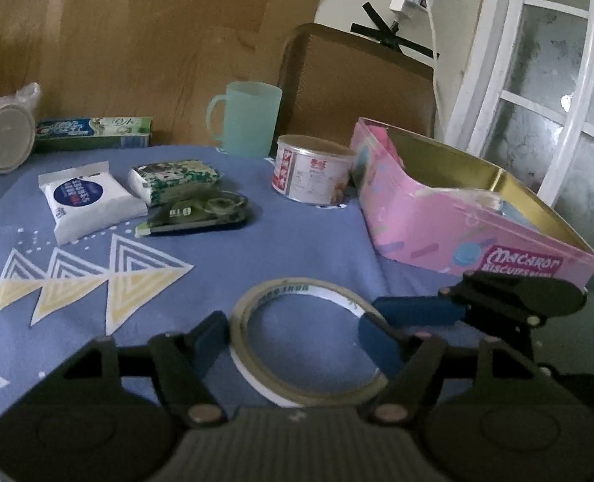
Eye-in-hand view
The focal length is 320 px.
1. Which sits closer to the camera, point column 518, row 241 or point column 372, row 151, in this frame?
point column 518, row 241
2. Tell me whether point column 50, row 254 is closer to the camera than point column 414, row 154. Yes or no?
yes
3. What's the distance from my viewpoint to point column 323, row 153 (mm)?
297
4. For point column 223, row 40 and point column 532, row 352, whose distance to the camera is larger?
point column 223, row 40
